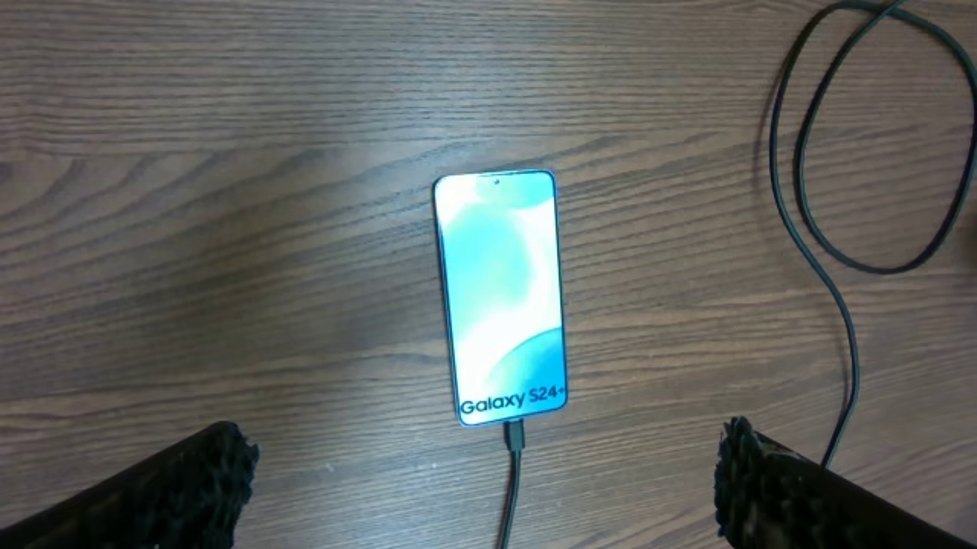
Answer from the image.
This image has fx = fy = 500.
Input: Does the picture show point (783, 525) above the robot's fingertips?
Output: No.
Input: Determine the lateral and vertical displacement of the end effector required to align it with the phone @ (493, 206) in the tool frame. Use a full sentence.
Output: To line the gripper up with the phone @ (493, 206) in its own frame, it should move 0.003 metres right and 0.023 metres down.
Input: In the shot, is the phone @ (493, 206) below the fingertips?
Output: No.
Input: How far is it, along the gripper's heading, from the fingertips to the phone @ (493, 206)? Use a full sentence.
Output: For the fingertips to be even with the phone @ (493, 206), the arm must advance 0.217 metres.
